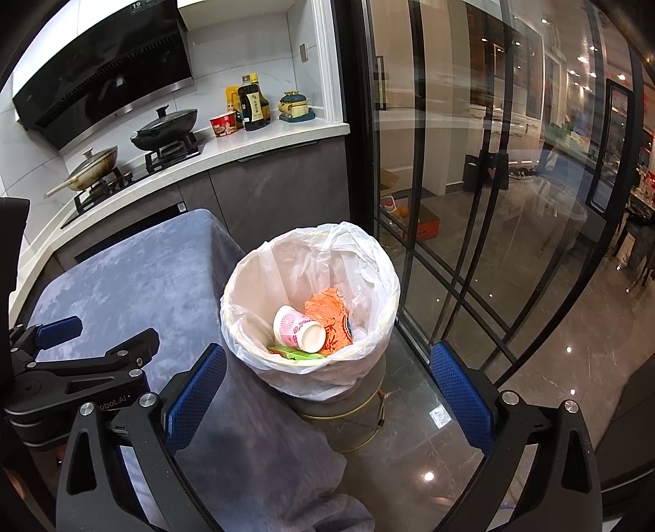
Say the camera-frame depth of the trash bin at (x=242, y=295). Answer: 37.6 centimeters
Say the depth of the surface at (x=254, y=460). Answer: 19.3 centimeters
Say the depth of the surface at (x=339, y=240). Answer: 41.4 centimeters
